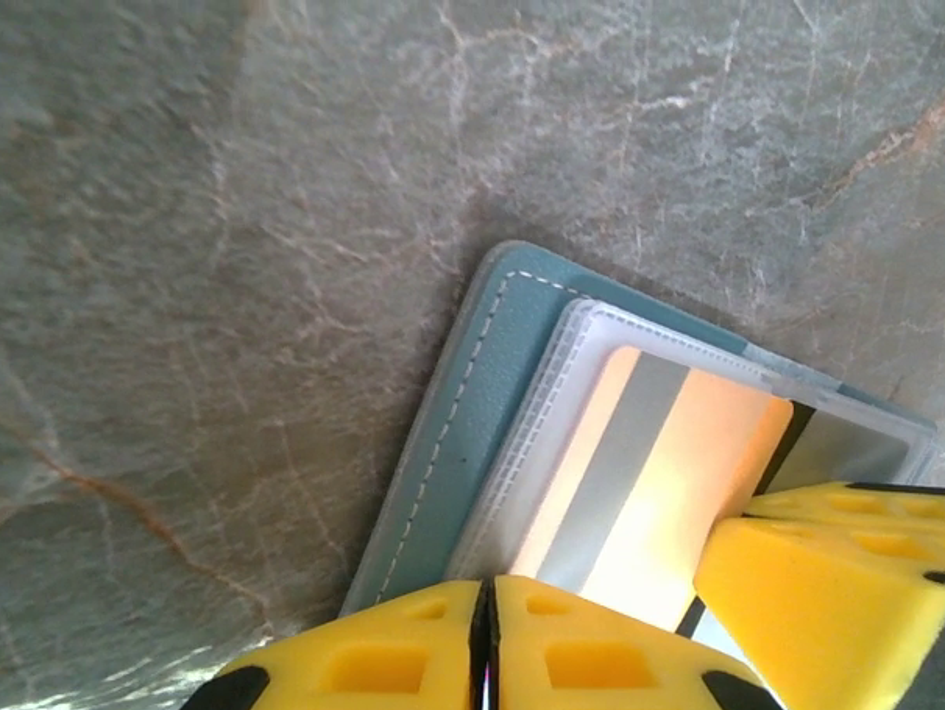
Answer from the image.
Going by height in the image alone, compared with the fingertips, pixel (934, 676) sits lower.
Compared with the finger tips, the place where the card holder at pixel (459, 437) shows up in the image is higher.
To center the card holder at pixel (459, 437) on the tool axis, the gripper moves 3 millimeters to the left and 29 millimeters up.
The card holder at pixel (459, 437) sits 82 millimeters from the camera.
